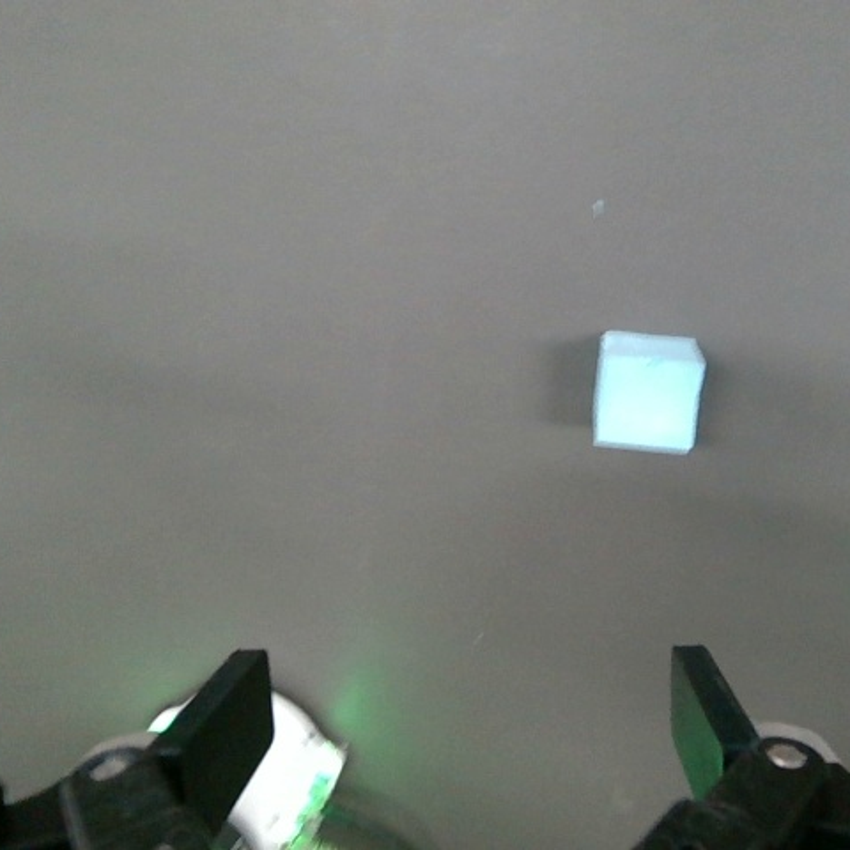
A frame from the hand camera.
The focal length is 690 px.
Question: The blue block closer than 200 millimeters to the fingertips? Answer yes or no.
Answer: No

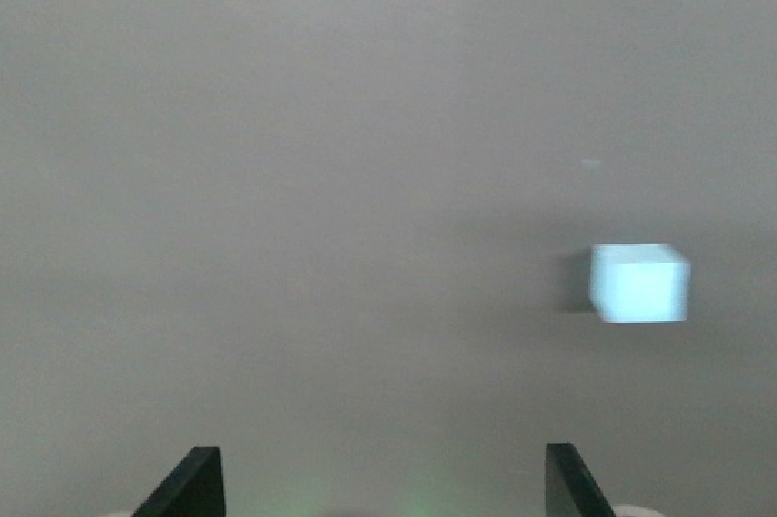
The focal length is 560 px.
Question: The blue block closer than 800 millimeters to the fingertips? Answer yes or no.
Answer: Yes

